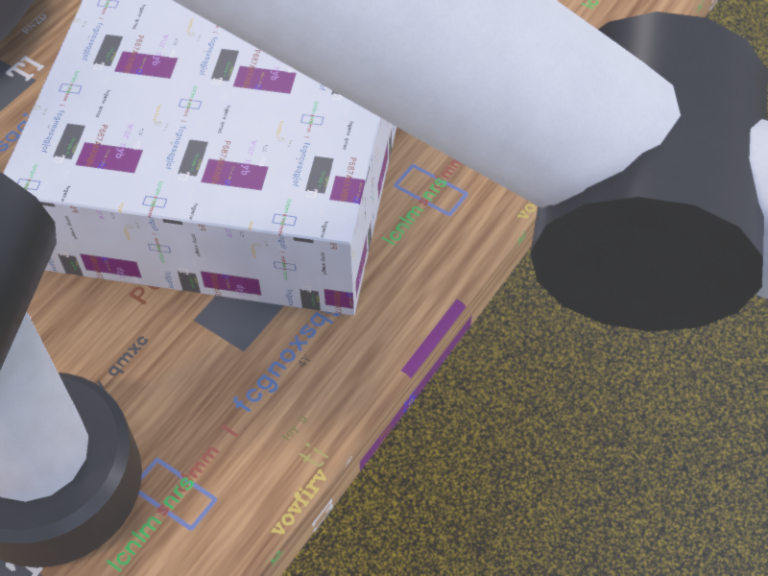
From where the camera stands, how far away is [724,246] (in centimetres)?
27.2

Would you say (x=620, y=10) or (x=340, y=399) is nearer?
(x=340, y=399)

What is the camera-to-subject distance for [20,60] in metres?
0.622

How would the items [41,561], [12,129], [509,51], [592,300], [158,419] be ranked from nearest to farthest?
[509,51], [592,300], [41,561], [158,419], [12,129]

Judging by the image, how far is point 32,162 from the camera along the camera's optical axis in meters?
0.507

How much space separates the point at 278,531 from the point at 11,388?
0.140 m

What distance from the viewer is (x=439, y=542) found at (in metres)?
1.245

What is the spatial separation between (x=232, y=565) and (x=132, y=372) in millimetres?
104

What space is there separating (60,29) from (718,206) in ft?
1.536

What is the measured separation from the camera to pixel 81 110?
524 millimetres

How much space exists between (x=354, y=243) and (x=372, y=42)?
10.38 inches

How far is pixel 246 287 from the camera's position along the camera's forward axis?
0.526 meters

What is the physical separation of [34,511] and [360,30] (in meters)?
0.284

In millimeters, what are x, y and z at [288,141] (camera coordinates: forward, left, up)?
(513, 43, 66)

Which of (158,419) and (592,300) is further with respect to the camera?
(158,419)

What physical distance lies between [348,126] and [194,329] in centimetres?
11.7

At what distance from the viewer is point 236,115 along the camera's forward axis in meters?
0.522

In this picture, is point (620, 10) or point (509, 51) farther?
point (620, 10)

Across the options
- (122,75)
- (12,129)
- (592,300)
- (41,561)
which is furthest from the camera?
(12,129)

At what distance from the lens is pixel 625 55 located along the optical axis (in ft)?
0.892

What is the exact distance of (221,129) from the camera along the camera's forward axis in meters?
0.517

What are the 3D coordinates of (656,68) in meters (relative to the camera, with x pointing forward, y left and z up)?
(0.286, -0.068, 0.055)

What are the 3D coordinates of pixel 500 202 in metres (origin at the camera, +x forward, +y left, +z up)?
(0.567, -0.058, 0.043)
